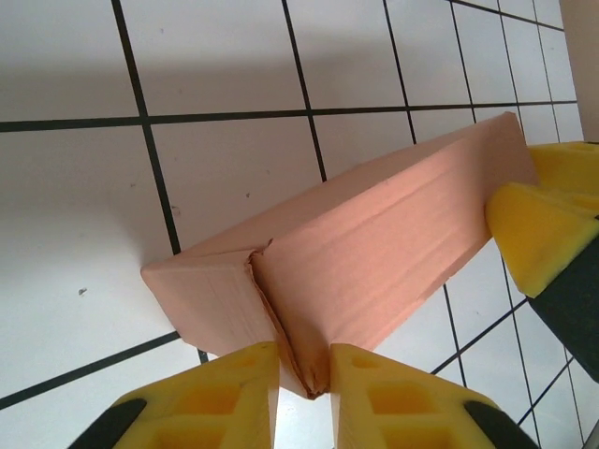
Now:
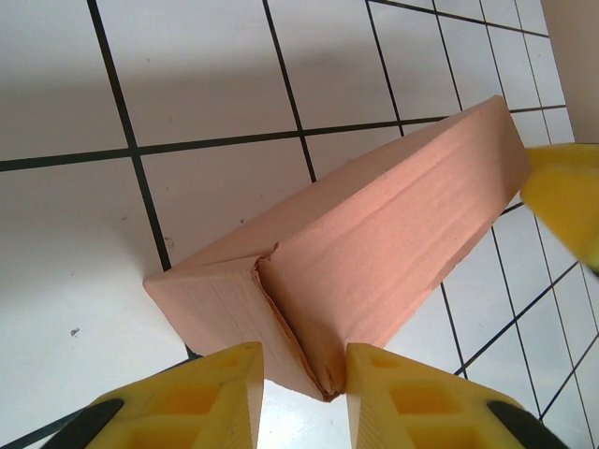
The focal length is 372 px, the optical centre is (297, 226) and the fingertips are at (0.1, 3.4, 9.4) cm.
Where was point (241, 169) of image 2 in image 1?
[249, 145]
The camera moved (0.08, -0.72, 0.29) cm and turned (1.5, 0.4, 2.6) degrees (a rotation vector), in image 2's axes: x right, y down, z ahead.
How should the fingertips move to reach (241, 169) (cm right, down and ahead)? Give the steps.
Same point in image 1: (249, 145)
Lens distortion: small
With the camera's turn undone = (249, 145) rotated by (-1.5, -0.4, -2.6) degrees = (243, 157)
Disparity in y = 157 - 169 = -12 px
Pixels from centre = 157 - 226 = -69 px
Depth = (focal length · move down - pixels from centre · move ahead) / disparity = (372 · (-0.72) - (-69) · 0.29) / (-12) = (-267.84 - (-20.01)) / (-12) = -247.83 / (-12) = 20.7 cm
Right of the camera = (x - centre x) · depth / focal length = (241 - 297) · 20.7 / 372 = -3.1 cm
Down from the camera = (y - centre y) · depth / focal length = (169 - 226) · 20.7 / 372 = -3.2 cm
From the fingertips = (right, down, depth) - fingertips = (-3.1, -3.2, 20.7) - (0.1, 3.4, 9.4) = (-3.2, -6.6, 11.3) cm
Between the fingers? no
